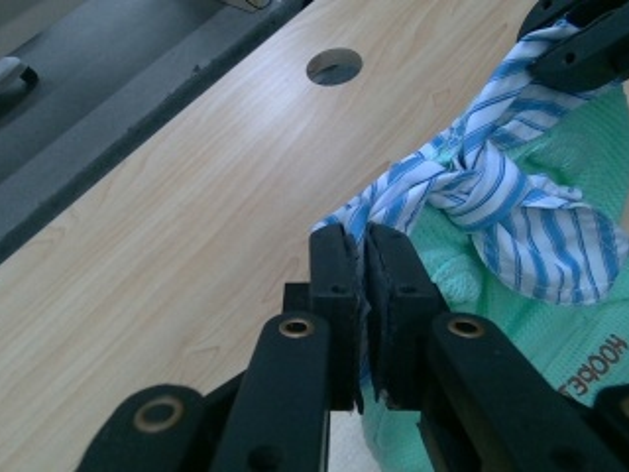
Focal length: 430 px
- Can you measure the surface at (234, 75) to the surface at (527, 260)?
- ~334 millimetres
- Who's farther from the camera here, the surface at (87, 431) or the surface at (234, 75)?
- The surface at (234, 75)
- Checking: how far is the surface at (405, 280) from my camera right now?
- ~77 millimetres
